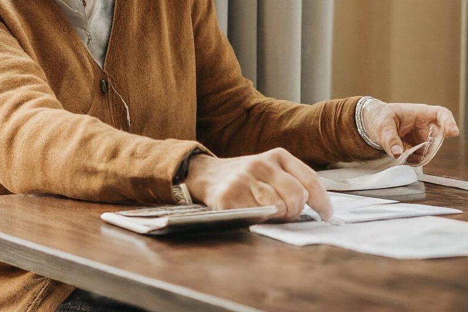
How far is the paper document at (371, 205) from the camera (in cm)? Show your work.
Endpoints: (301, 220), (461, 211)
True span ≈ 16.4 cm
Span in the image = √((461 - 301)² + (220 - 211)²) = 160 px
Focal length ≈ 1450 px
Depth = focal length × true span / span in the image = 1450 × 16.4 / 160 = 148.6 cm
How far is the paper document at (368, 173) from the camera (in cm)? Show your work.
Endpoints: (320, 179), (416, 168)
True span ≈ 10.9 cm
Span in the image = √((416 - 320)² + (179 - 168)²) = 97 px
Depth = focal length × true span / span in the image = 1450 × 10.9 / 97 = 162.9 cm
